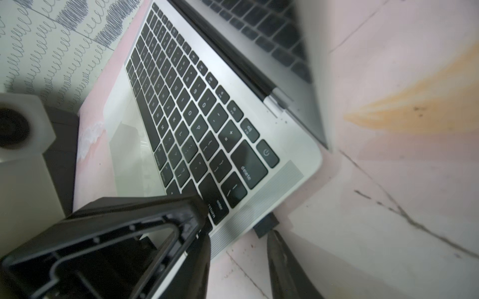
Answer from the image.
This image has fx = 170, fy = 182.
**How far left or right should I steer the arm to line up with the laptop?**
Left: 1.8 cm.

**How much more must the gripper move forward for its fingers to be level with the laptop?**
6.3 cm.

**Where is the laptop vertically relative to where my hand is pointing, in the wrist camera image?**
Up: 5.3 cm.

